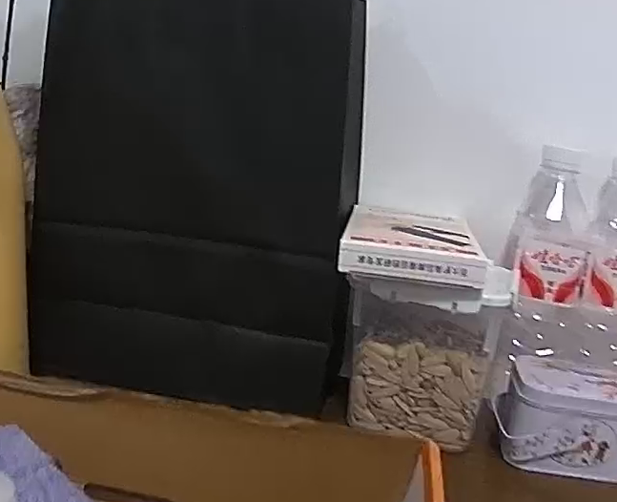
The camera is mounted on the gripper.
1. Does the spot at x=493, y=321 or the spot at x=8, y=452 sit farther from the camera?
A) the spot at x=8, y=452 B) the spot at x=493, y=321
B)
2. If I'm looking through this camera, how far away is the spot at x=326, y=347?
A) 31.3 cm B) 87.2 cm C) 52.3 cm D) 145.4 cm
C)
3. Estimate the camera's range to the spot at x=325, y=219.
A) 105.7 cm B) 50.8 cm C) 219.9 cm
B)
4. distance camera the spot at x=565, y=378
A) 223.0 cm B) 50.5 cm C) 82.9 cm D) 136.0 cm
B)
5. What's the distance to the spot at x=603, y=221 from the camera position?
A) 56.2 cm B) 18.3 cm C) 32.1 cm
A)
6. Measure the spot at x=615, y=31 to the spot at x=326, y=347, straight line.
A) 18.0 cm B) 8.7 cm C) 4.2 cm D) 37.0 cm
D)
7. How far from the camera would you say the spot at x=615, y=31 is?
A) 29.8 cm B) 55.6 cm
B)
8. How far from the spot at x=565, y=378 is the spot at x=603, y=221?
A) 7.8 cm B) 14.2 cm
B)
